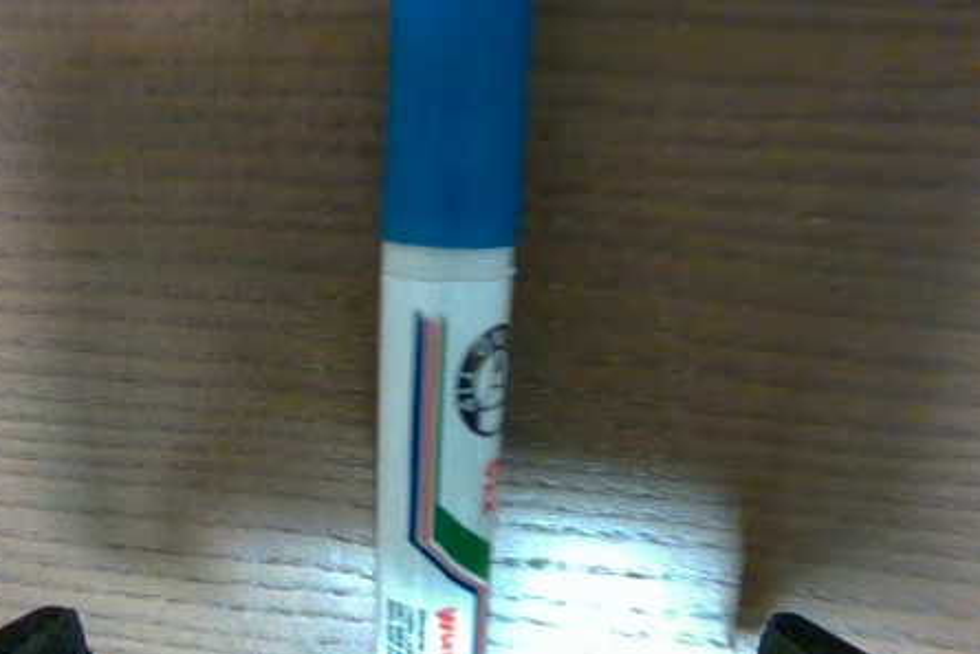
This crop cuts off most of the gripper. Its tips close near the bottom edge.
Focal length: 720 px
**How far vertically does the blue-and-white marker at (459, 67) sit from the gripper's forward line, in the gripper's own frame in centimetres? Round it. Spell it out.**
up: seven centimetres

